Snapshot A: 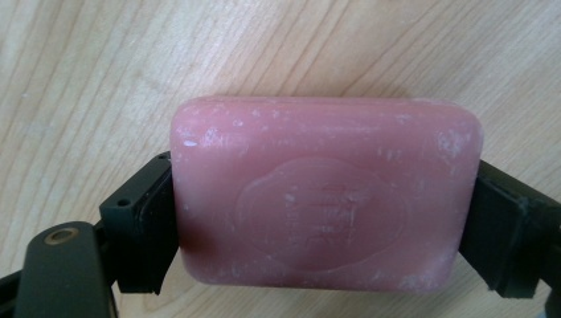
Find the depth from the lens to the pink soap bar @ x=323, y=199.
about 2.8 inches

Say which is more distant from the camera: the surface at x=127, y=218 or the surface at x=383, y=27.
the surface at x=383, y=27

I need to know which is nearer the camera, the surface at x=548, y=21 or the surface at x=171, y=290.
the surface at x=548, y=21

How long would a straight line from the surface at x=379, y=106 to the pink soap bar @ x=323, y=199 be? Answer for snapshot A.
about 1.0 inches

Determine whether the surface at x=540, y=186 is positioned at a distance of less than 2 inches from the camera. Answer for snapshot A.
no

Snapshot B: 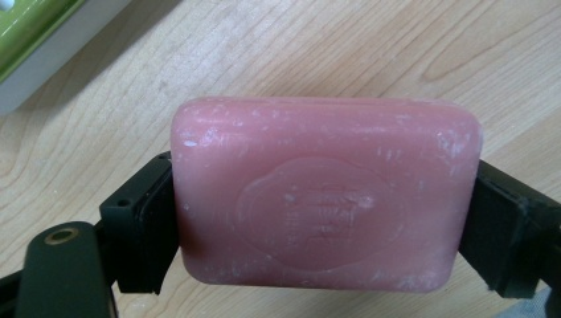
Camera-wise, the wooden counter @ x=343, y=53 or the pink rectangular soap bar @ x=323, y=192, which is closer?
the pink rectangular soap bar

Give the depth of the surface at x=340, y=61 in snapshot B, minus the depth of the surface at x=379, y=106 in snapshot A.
2.1 inches

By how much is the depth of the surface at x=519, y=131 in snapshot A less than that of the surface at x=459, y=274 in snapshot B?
2.0 inches

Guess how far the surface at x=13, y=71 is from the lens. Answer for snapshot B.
about 3.8 inches

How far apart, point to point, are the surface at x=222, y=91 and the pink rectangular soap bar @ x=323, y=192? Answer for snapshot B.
about 3.0 inches

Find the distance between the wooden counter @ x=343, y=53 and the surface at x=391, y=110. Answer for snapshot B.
about 2.4 inches

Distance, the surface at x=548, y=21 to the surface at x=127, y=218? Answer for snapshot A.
about 5.0 inches

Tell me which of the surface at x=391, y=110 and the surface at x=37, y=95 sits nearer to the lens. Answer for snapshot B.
the surface at x=391, y=110

